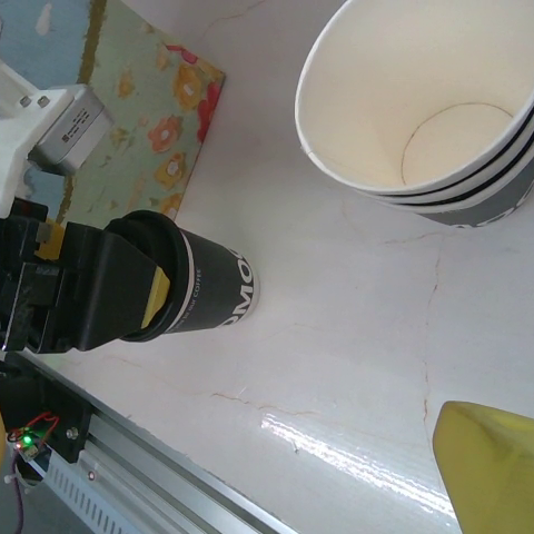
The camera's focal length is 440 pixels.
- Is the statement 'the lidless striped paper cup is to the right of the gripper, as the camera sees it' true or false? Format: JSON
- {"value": "true"}
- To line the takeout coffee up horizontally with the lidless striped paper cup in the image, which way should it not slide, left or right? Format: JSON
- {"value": "left"}
